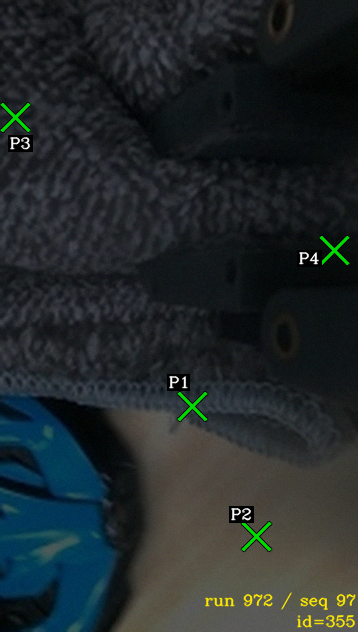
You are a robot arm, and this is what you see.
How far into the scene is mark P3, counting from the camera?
3.0 inches
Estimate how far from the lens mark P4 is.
2.8 inches
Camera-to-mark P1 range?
3.8 inches
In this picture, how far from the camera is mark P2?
5.1 inches
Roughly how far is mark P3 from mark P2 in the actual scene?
3.8 inches
